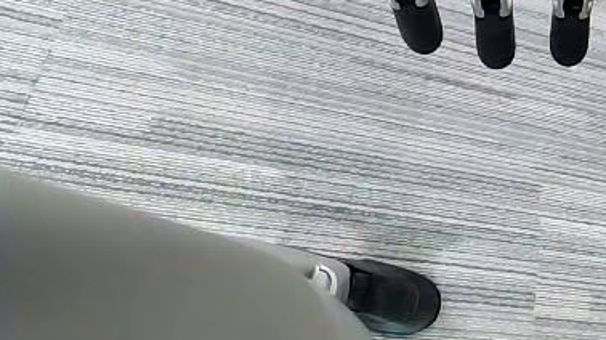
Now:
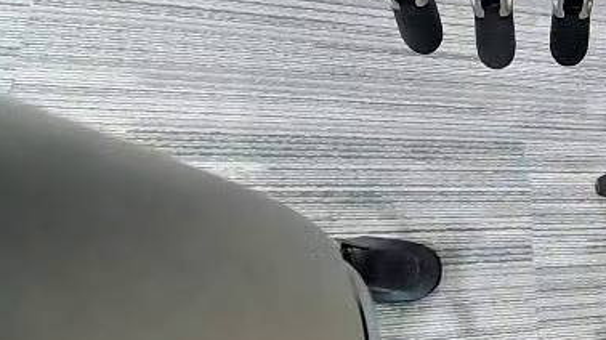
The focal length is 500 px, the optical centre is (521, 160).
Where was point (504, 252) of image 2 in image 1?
[505, 296]
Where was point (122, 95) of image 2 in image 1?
[155, 82]
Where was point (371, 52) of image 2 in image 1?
[405, 74]
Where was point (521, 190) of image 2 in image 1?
[532, 233]
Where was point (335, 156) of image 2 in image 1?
[353, 172]
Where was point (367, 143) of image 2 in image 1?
[387, 164]
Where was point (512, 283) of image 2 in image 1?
[509, 329]
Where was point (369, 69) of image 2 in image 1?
[401, 91]
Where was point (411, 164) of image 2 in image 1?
[426, 191]
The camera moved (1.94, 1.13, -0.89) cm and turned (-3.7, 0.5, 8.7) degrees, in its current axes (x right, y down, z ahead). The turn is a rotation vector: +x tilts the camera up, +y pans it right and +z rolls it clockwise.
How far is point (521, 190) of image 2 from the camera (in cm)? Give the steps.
Match in image 1: (532, 233)
Lens distortion: small
With the camera's turn undone = (532, 233) rotated by (3.7, -0.5, -8.7) degrees = (536, 198)
Disparity in x = 536 − 521 = 15 px
Pixels from centre = 536 − 521 = 15 px
Depth = (focal length × move right − pixels from centre × move ahead) / disparity = (500 × 1.94 − 15 × (-0.89)) / 15 = (970 − (-13.35)) / 15 = 983.35 / 15 = 65.6 cm
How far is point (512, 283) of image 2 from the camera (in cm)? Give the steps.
Match in image 1: (509, 329)
Lens distortion: small
With the camera's turn undone = (509, 329) rotated by (3.7, -0.5, -8.7) degrees = (528, 294)
Disparity in x = 528 − 512 = 16 px
Pixels from centre = 528 − 521 = 7 px
Depth = (focal length × move right − pixels from centre × move ahead) / disparity = (500 × 1.94 − 7 × (-0.89)) / 16 = (970 − (-6.23)) / 16 = 976.23 / 16 = 61.0 cm
